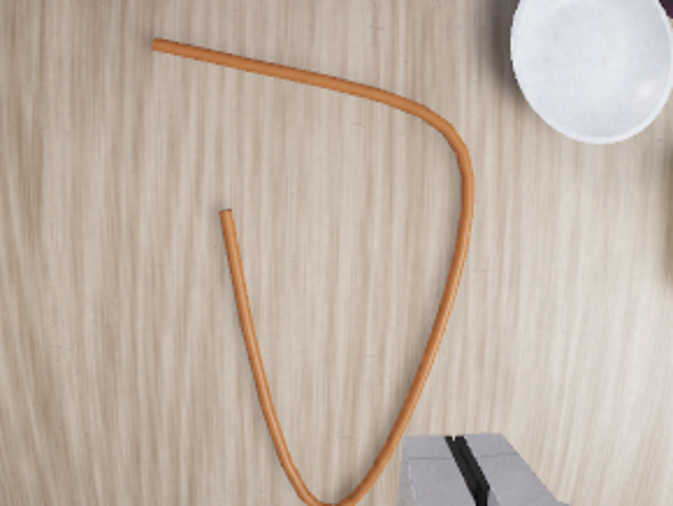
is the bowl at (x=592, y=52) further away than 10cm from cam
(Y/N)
Y
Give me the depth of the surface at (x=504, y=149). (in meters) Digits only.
0.309
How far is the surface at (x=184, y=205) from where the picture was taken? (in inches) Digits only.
12.1
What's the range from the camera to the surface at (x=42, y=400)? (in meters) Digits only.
0.322
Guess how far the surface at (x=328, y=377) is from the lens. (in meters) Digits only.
0.327
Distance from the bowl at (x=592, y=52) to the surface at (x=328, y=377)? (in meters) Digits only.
0.203
